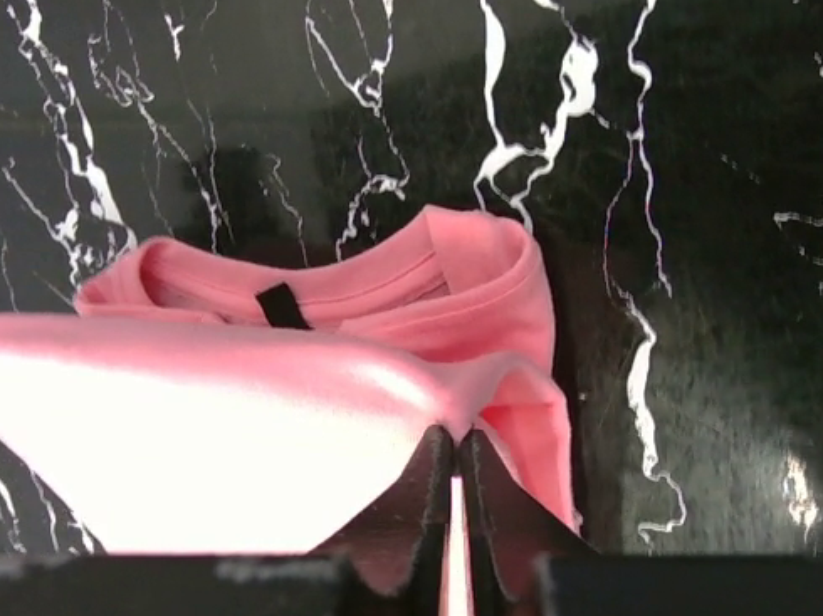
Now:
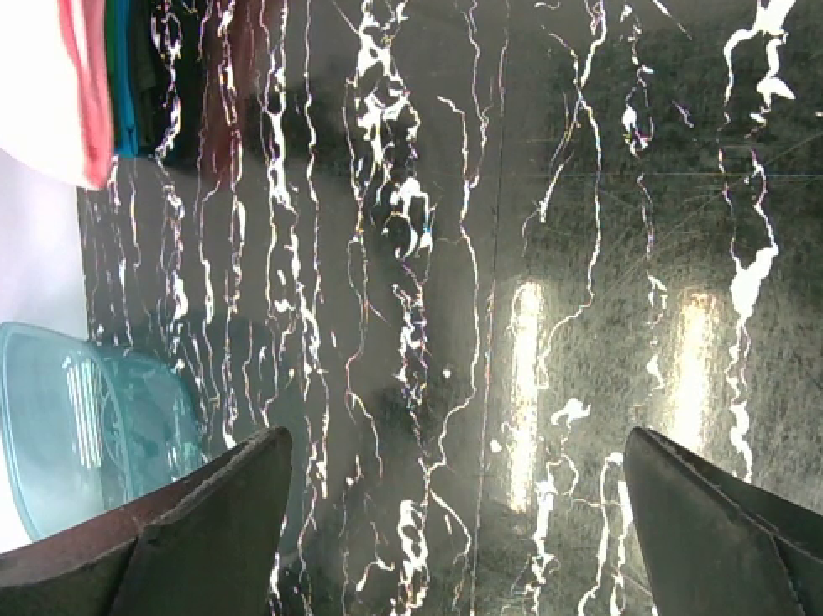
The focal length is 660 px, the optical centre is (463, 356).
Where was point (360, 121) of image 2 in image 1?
hidden
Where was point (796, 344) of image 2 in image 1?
hidden
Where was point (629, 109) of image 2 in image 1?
hidden
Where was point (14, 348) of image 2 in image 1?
out of view
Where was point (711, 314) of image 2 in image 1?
hidden
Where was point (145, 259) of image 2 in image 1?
out of view
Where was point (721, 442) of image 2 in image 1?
out of view
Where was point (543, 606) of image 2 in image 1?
out of view
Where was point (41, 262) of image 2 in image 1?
out of view
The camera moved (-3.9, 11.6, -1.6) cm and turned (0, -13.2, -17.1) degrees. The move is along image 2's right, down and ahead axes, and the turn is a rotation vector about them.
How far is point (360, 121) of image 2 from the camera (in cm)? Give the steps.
Same point in image 1: hidden, so can't triangulate
Estimated depth: about 38.4 cm
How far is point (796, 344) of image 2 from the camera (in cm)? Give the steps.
Same point in image 1: hidden, so can't triangulate
Estimated depth: about 24.1 cm
